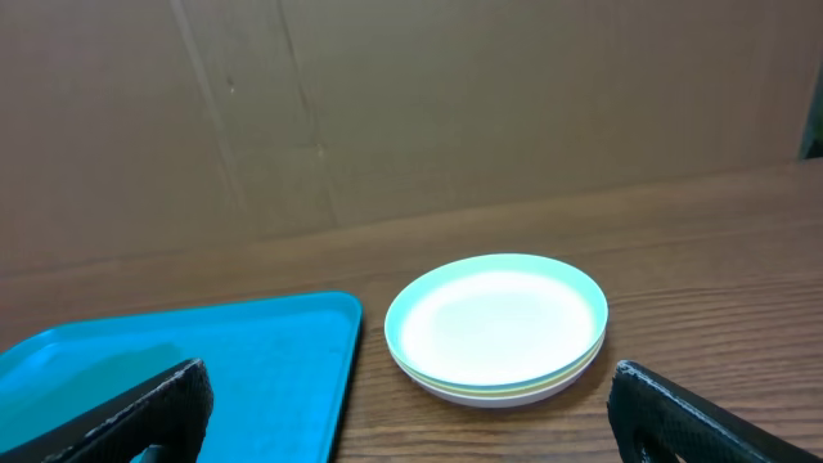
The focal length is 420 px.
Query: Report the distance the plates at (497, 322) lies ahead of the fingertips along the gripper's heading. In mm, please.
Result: 232 mm.
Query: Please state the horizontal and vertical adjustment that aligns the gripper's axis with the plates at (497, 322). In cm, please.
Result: Right by 8 cm, down by 16 cm.
